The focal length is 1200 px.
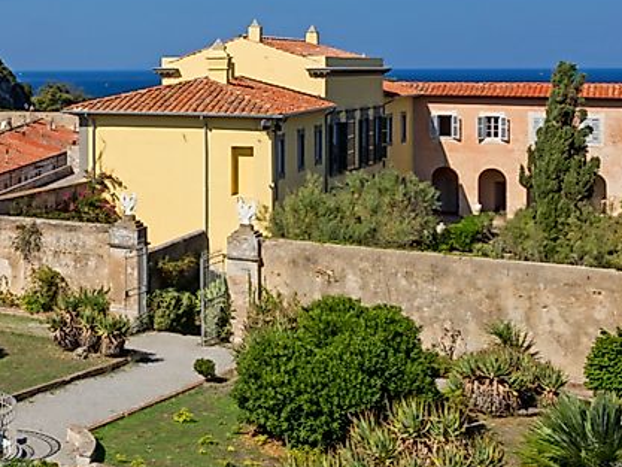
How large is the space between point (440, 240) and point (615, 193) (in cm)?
1084

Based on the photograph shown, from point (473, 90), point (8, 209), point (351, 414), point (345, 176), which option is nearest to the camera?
point (351, 414)

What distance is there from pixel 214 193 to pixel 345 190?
10.8 feet

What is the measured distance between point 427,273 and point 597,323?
10.4 feet

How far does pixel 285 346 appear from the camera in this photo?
17.1 meters

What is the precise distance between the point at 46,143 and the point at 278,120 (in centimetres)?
1769

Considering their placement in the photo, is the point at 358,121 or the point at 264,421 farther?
the point at 358,121

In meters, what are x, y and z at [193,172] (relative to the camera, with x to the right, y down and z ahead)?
(-2.98, -1.55, 30.23)

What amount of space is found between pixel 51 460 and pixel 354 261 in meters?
8.09

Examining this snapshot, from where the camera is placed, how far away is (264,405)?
660 inches

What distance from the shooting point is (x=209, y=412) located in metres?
19.1

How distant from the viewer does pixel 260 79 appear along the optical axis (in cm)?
3595

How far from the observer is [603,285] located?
20728mm

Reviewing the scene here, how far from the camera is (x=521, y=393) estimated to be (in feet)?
63.6

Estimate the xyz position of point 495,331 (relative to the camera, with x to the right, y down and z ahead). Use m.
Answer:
(3.23, 1.72, 21.24)

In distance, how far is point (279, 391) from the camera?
651 inches

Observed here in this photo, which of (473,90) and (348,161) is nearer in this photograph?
(348,161)

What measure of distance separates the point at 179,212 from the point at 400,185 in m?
5.76

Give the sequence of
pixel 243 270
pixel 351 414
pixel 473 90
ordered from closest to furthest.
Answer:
1. pixel 351 414
2. pixel 243 270
3. pixel 473 90

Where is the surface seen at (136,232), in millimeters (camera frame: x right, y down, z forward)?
(-3597, -32, 24592)

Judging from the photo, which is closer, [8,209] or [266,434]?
[266,434]

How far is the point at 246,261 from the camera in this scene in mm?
23758

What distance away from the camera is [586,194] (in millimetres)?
36380
